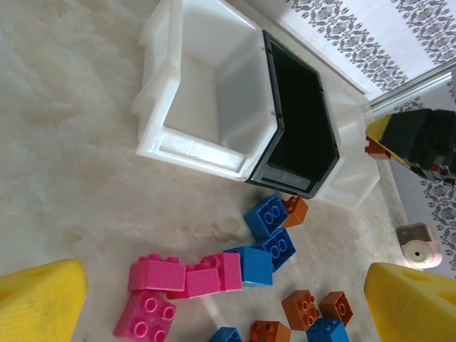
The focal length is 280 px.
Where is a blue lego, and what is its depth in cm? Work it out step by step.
Pixel: (266, 216)
Endpoints: (258, 204), (275, 230)
Span in the image = sqrt((275 - 258)^2 + (230 - 204)^2) = 31 px
Real span ≈ 3.5 cm
Distance from the camera = focal length * real span / span in the image = 280 * 3.5 / 31 = 31.6 cm
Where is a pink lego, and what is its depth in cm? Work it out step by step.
Pixel: (147, 315)
Endpoints: (124, 310), (170, 327)
Span in the image = sqrt((170 - 124)^2 + (327 - 310)^2) = 49 px
Real span ≈ 3.5 cm
Distance from the camera = focal length * real span / span in the image = 280 * 3.5 / 49 = 20.0 cm
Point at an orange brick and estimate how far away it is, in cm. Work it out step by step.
Pixel: (301, 311)
Endpoints: (286, 316), (315, 305)
Span in the image = sqrt((315 - 286)^2 + (316 - 305)^2) = 31 px
Real span ≈ 3.6 cm
Distance from the camera = focal length * real span / span in the image = 280 * 3.6 / 31 = 32.5 cm
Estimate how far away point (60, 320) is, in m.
0.08
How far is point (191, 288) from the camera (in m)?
0.21
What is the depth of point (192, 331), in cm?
23.3
